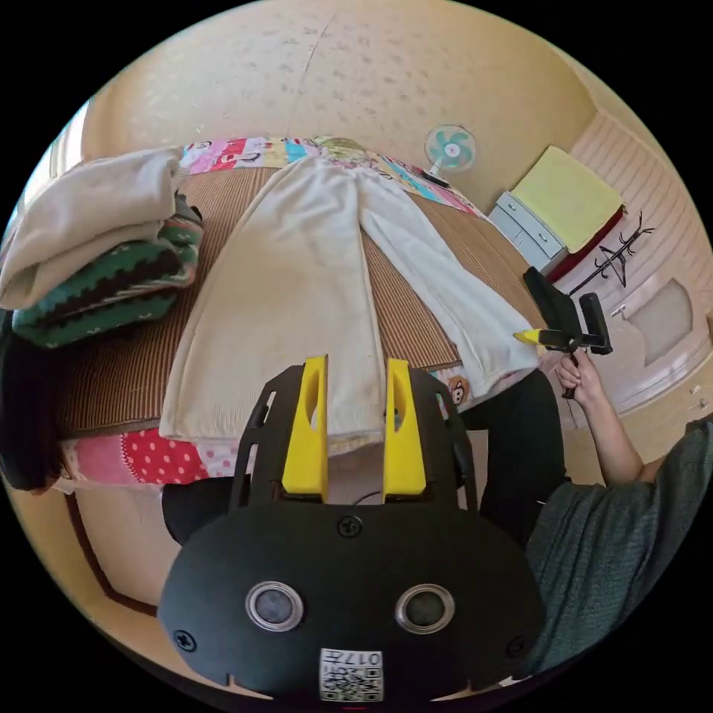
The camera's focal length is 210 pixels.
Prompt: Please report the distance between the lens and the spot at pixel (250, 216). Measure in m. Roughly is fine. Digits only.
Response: 0.37

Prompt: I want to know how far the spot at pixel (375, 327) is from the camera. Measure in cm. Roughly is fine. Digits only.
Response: 32

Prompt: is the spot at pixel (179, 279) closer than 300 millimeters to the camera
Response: yes

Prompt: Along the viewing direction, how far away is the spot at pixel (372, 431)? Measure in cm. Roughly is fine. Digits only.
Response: 25

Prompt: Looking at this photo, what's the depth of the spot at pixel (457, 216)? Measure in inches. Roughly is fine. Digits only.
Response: 32

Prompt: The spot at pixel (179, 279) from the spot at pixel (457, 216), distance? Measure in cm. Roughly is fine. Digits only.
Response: 115

